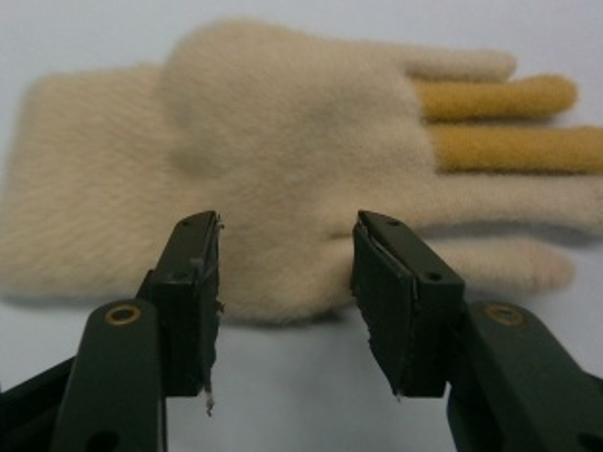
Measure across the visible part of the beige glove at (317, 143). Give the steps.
Physical size ≈ 8.8 cm
Edges: (301, 317), (328, 39)
Size in pixels = √((328 − 301)² + (317 − 39)²) = 279 px
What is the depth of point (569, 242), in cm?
13.6
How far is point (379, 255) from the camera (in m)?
0.081
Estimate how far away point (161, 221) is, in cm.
11.7
